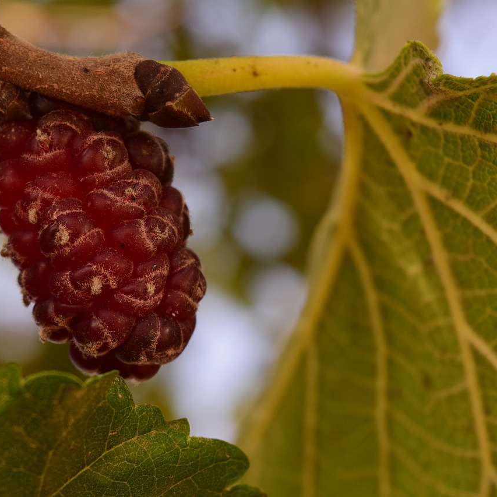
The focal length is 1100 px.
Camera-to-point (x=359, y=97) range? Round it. 10 centimeters.
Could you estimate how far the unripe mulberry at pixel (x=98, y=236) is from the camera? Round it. 8 centimeters.
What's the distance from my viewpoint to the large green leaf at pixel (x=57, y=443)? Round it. 8 centimeters.
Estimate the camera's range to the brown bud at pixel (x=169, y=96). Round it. 8 centimeters.
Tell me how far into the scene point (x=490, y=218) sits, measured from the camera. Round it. 10 centimeters.
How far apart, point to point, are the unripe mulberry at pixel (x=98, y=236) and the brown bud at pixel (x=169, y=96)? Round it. 1 centimeter.
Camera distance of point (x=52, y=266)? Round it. 8 centimeters.
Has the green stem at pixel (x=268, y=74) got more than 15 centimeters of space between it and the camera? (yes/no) No.
